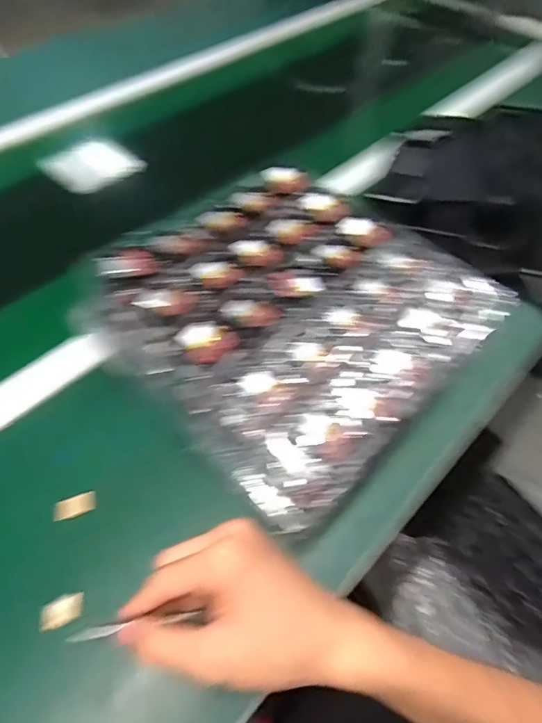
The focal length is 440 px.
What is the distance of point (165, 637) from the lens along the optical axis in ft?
0.860

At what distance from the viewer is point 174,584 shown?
274mm

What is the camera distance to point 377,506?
35.6 cm

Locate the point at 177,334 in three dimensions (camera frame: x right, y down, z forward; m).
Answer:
(-0.072, -0.021, 0.337)

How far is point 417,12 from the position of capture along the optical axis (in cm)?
104.4

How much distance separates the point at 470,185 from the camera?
47.6 cm

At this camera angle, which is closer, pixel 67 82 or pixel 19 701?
pixel 19 701

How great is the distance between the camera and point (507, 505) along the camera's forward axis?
1027 mm

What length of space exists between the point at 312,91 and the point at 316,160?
0.206m

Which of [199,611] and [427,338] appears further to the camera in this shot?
[427,338]

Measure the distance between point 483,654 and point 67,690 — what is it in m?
0.811

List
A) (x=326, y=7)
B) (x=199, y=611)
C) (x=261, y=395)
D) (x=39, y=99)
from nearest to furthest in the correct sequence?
(x=199, y=611)
(x=261, y=395)
(x=326, y=7)
(x=39, y=99)

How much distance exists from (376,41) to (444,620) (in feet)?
4.638

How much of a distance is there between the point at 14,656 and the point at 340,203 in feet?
1.837

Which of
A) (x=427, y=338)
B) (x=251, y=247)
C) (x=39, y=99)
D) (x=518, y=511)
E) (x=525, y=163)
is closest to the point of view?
(x=427, y=338)

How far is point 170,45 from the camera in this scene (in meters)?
1.330

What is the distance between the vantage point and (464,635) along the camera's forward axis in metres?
0.900

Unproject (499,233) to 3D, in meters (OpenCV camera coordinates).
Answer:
(0.252, -0.141, 0.480)

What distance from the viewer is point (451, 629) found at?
2.977ft

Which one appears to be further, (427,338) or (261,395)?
(427,338)

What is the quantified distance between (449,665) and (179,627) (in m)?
0.181

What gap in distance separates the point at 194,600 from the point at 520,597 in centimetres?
89.7

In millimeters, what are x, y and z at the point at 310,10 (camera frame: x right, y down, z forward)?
(103, -925, 1151)
